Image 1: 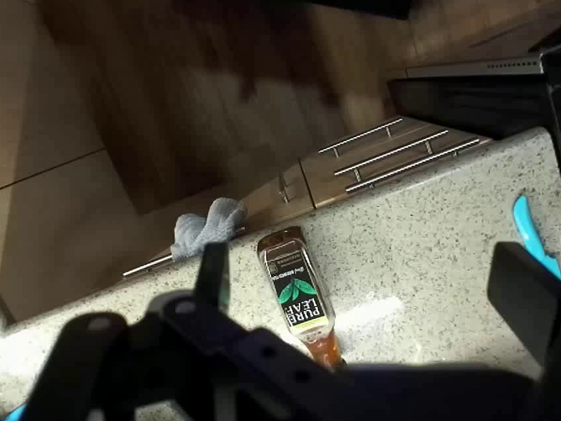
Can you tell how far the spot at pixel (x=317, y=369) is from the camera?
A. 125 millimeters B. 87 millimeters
B

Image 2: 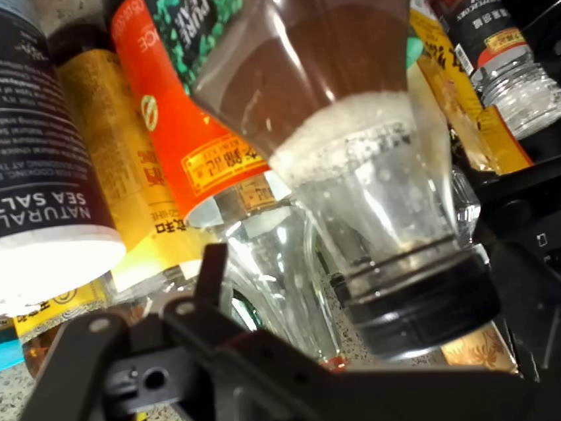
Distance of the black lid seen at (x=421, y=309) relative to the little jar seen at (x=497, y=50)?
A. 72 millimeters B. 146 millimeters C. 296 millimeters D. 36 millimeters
C

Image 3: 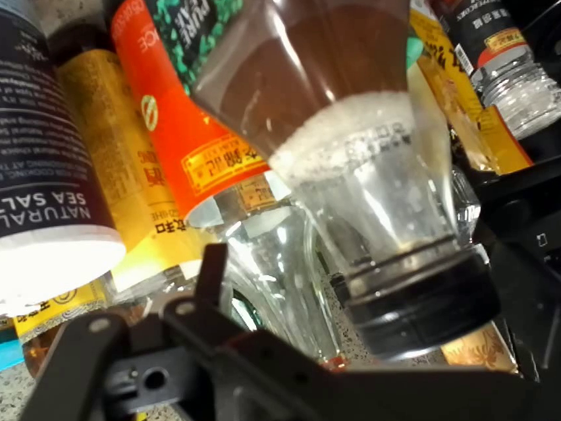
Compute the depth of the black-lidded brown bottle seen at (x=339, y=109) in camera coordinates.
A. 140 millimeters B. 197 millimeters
A

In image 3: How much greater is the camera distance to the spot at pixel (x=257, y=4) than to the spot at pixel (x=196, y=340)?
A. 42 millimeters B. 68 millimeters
A

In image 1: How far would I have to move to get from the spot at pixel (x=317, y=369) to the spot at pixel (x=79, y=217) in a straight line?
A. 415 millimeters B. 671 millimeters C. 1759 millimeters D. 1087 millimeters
D

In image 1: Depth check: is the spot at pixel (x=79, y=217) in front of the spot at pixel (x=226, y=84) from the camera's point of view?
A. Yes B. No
A

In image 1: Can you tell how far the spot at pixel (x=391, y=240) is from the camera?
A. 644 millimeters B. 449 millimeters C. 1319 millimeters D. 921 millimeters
A

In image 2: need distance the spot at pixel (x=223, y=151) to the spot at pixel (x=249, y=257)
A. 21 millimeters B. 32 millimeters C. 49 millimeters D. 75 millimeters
D

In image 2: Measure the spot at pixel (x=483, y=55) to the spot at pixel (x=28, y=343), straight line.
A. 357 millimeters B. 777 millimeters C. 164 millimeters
A

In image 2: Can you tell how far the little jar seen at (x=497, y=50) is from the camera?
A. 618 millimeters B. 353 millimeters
B

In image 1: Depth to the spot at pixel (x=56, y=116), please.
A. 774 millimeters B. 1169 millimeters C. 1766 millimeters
B

